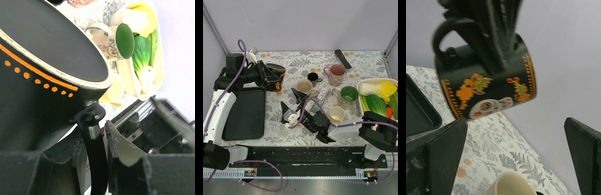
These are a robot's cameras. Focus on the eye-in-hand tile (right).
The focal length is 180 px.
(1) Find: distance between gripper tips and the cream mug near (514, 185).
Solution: Approximately 0.22 metres
